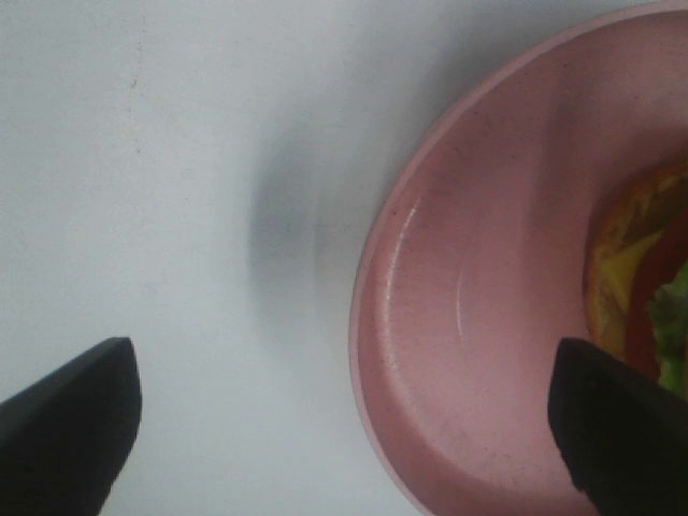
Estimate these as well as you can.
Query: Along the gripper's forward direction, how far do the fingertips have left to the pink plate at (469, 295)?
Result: Approximately 0.081 m.
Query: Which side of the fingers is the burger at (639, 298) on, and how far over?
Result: Right by 0.089 m.
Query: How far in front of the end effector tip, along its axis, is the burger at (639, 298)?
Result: Approximately 0.042 m.
